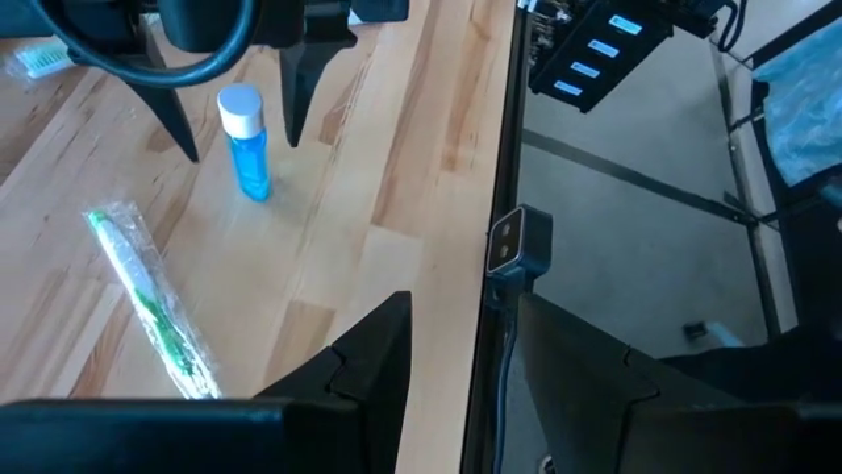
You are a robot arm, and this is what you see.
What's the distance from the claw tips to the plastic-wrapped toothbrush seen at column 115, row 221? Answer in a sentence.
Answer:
Measured at the fingertips, my distance to the plastic-wrapped toothbrush seen at column 115, row 221 is 25.6 centimeters.
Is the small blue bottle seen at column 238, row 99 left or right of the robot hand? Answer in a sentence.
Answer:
To bring the tool in line with the small blue bottle, nudge it left.
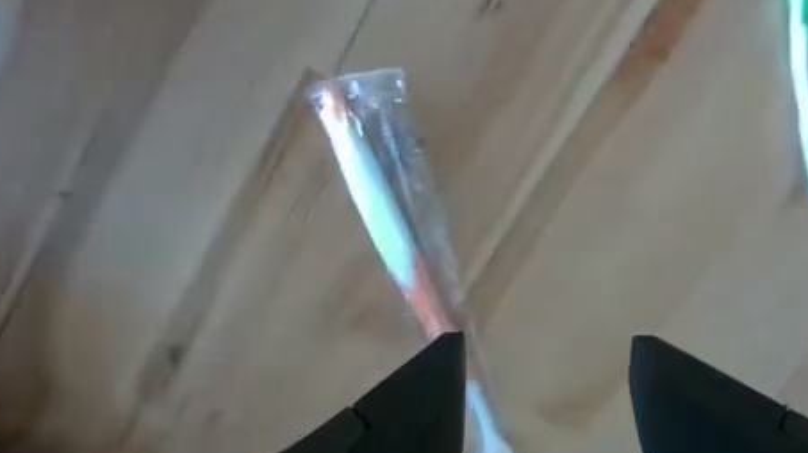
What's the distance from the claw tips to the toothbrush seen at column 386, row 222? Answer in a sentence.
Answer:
Measured at the fingertips, my distance to the toothbrush seen at column 386, row 222 is 10.4 centimeters.
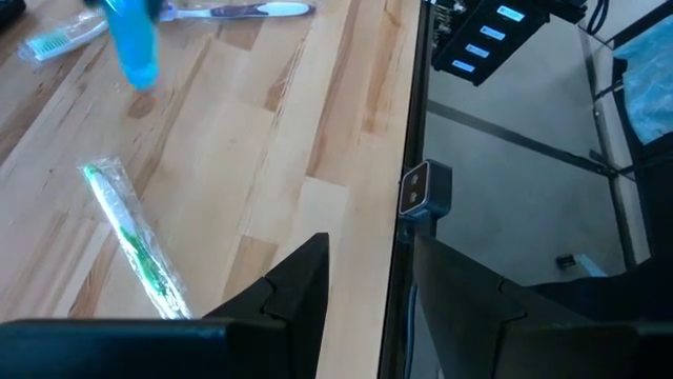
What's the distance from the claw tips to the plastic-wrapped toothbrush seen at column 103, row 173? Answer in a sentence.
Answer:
Measured at the fingertips, my distance to the plastic-wrapped toothbrush seen at column 103, row 173 is 25.0 centimeters.
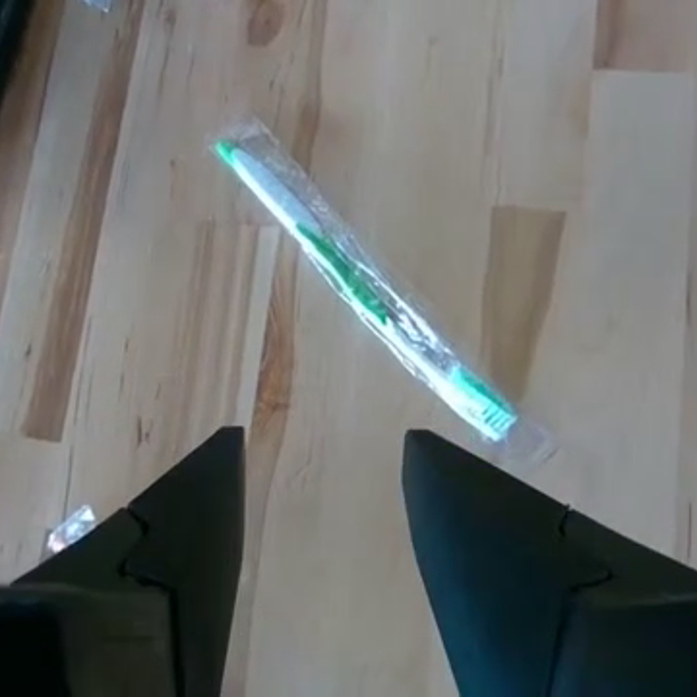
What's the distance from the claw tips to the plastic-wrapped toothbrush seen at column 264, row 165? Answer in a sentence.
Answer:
Measured at the fingertips, my distance to the plastic-wrapped toothbrush seen at column 264, row 165 is 21.4 centimeters.
